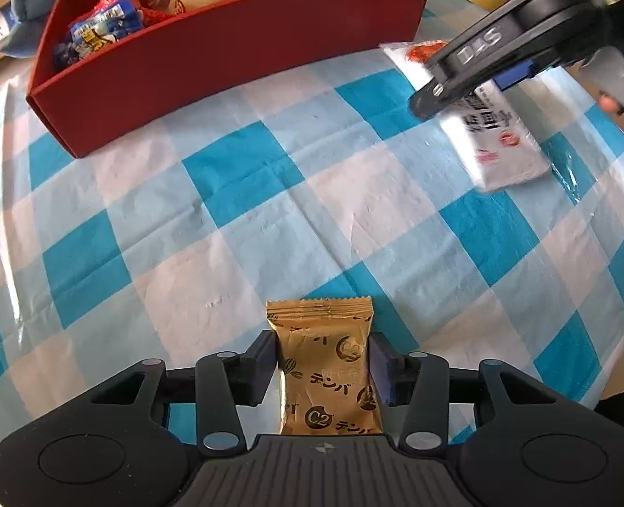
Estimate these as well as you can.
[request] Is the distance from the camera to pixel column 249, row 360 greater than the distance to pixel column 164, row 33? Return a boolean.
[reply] false
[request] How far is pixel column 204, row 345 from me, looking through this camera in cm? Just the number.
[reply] 15.7
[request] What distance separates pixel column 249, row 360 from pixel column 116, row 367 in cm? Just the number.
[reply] 9.5
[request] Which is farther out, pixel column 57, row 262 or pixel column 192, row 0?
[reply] pixel column 192, row 0
